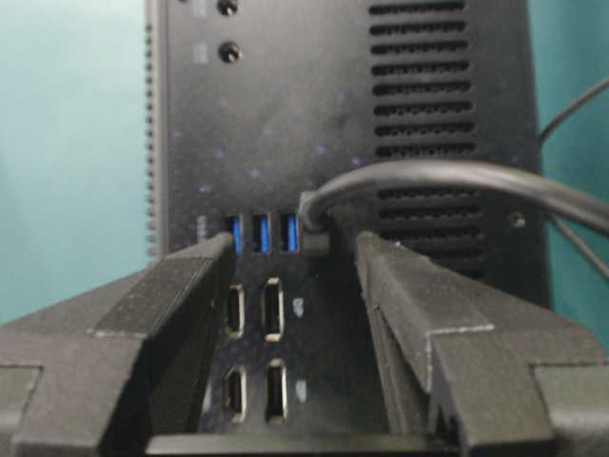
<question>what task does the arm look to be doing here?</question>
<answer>plugging in or unplugging a cable</answer>
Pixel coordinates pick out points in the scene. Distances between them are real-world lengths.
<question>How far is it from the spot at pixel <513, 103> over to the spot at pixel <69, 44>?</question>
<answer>~33.2 centimeters</answer>
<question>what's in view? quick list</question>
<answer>black device panel with ports and vents, cables, gripper fingers, teal surface</answer>
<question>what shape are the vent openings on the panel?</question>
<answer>long narrow slots with rounded ends</answer>
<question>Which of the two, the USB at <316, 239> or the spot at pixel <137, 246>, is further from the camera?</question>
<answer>the spot at pixel <137, 246></answer>
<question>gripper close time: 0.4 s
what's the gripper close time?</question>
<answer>The gripper close time is 0.4 s.</answer>
